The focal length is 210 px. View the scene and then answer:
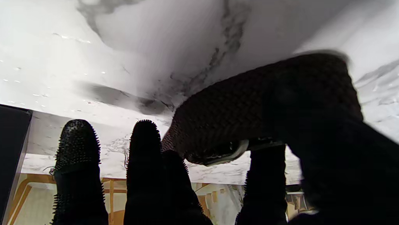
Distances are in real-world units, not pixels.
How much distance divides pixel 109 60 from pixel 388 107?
20.8cm

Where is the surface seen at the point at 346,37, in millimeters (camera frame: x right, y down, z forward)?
(64, -33, 93)

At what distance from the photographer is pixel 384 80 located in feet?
0.42

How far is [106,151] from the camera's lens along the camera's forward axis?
26.1 cm

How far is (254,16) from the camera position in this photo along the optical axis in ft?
0.27

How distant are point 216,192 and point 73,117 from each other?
1.18 metres

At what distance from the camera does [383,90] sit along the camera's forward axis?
141mm

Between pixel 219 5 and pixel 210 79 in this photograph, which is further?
pixel 210 79

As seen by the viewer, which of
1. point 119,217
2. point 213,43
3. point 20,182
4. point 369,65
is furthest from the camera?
point 119,217

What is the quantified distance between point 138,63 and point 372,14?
0.330 feet

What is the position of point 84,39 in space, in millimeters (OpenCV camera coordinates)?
(-48, -30, 87)

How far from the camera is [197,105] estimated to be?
4.84 inches

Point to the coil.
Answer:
(258, 106)

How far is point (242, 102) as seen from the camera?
4.21 inches

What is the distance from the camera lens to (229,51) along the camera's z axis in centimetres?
9.8

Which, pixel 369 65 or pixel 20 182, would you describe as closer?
pixel 369 65

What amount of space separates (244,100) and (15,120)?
0.15 m

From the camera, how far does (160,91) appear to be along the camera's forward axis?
5.11 inches
